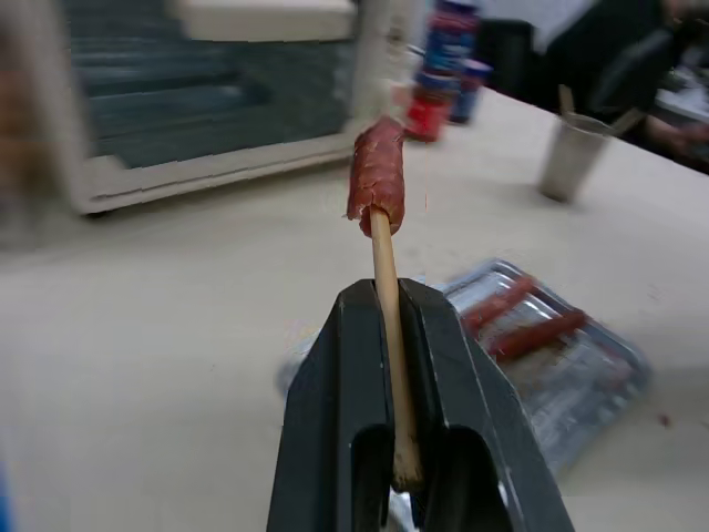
1. Kindly provide the distance between the cup seen at (x=573, y=154) and pixel (x=414, y=316).
About 19.5 inches apart.
2. In this image, is the cup seen at (x=573, y=154) over 35 inches away from the camera? Return a boolean.
false
3. Estimate depth: pixel (x=432, y=372).
I'd say 2.6 inches.
4. Work out how much farther pixel (x=567, y=203) lies from the camera than pixel (x=363, y=140) does.
Roughly 14.3 inches.
5. depth of pixel (x=563, y=355)
Close to 11.8 inches.
6. How far does the camera sit from pixel (x=419, y=505)?
It's 2.7 inches away.
